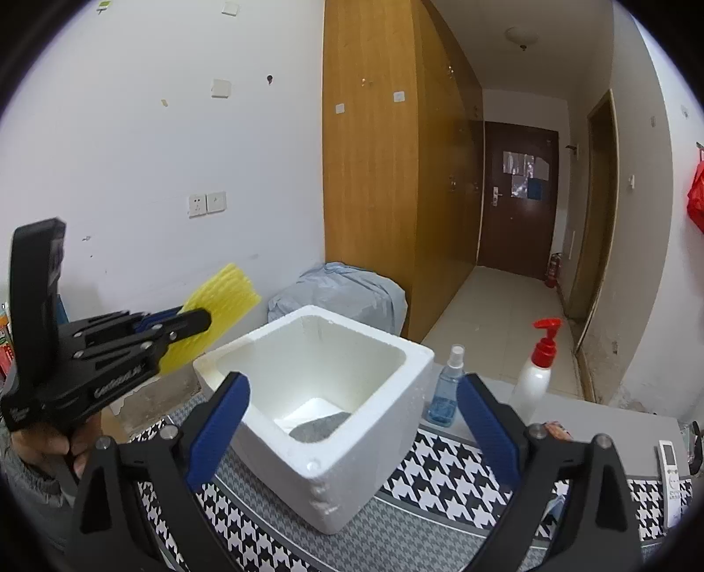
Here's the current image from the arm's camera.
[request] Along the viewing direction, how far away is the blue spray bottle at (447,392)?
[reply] 327 mm.
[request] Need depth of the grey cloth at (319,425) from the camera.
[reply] 276 mm.
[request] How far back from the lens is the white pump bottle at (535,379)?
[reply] 233 mm.
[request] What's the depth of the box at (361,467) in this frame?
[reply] 184 mm.
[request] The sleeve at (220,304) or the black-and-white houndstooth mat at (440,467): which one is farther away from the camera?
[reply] The black-and-white houndstooth mat.
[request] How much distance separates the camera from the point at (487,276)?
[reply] 3117 mm.
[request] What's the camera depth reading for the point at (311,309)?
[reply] 342 mm.
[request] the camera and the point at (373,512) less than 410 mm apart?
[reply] Yes.
